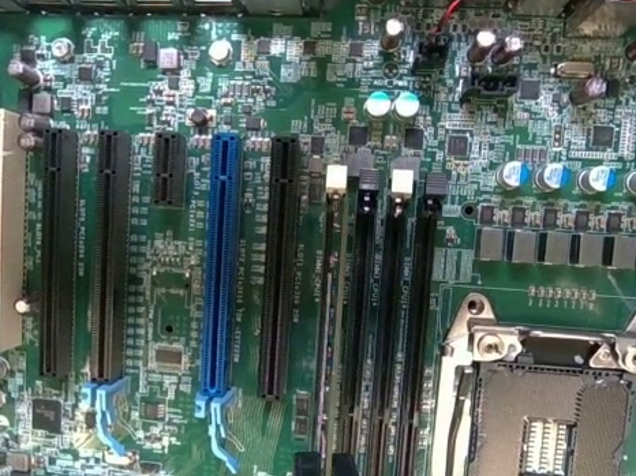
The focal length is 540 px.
(1) How far from the camera would you say the square metal processor socket at (557, 438) is (cm)? No need to be exact.
Solution: 19
(2) Straight-line distance, point (541, 460) to the ram at (329, 341) (cm)? No need to be exact.
Solution: 8
(3) Let me check the distance from point (448, 55) to the square metal processor socket at (557, 438). In cm, please. No need to be exact.
Solution: 14
(4) How far into the scene is point (79, 337), counting from the camera (cm)? No need to be exact.
Solution: 19
(5) Give me the range from the camera to the ram at (329, 341). In cm, please. No need to be exact.
Solution: 19
(6) Say the depth of point (541, 460). In cm, please. No need to be exact.
Solution: 19
